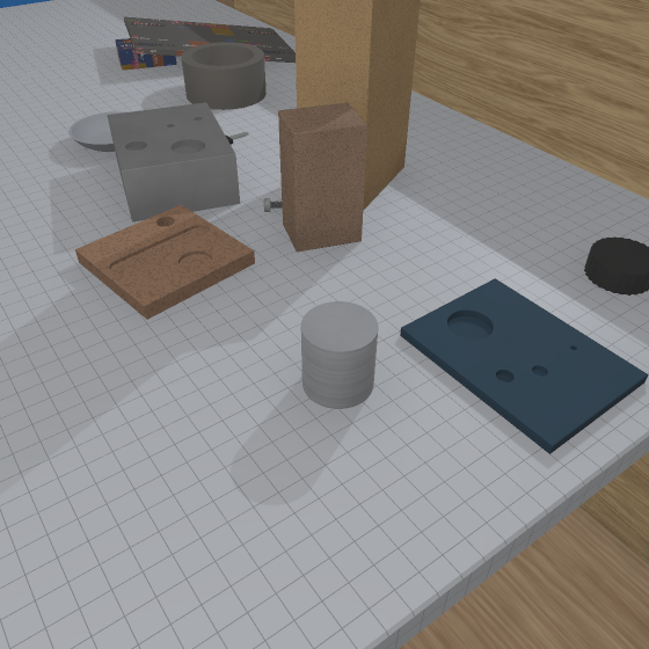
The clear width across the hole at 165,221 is 1.6 centimeters.
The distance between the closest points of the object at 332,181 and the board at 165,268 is 3.7 centimeters.
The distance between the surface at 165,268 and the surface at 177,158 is 12.0 centimeters.
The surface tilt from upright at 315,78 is 0 degrees.
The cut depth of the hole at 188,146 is 0.5 centimeters.
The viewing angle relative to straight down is 49 degrees.
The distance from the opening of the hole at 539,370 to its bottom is 0.4 centimeters.
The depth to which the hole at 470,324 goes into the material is 0.6 centimeters.
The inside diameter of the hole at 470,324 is 3.3 centimeters.
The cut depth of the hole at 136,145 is 0.5 centimeters.
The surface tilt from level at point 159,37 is 9 degrees.
